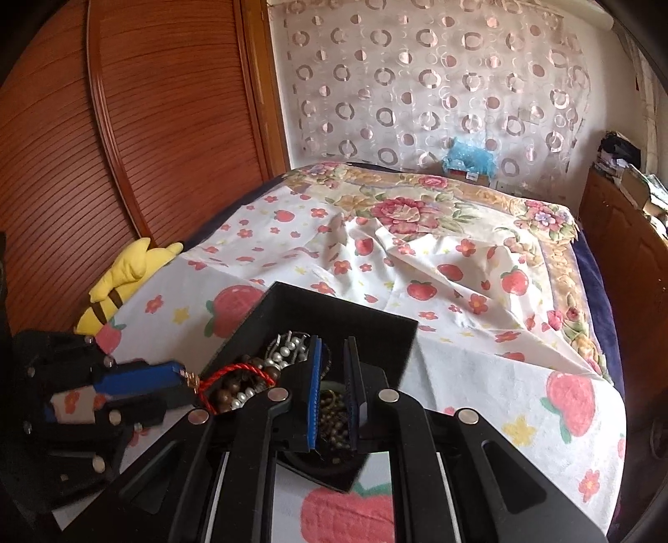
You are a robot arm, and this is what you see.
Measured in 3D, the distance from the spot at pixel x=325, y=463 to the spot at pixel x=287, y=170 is 232.2 centimeters.
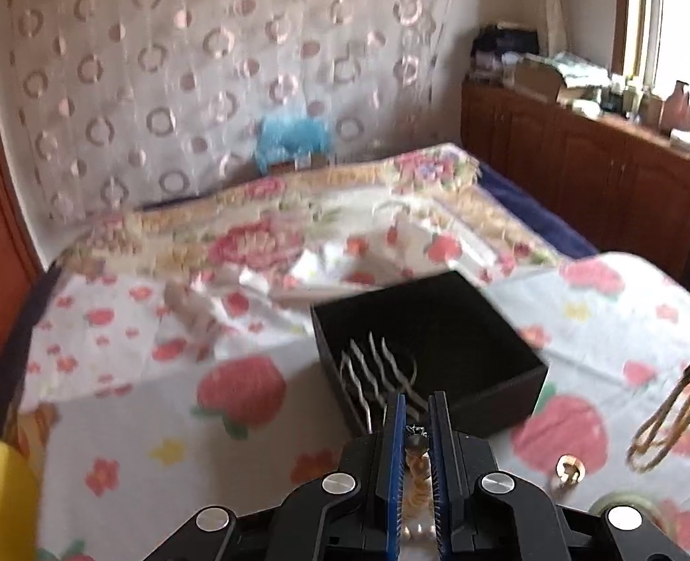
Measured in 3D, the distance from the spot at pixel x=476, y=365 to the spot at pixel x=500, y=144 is 189.3 centimeters.
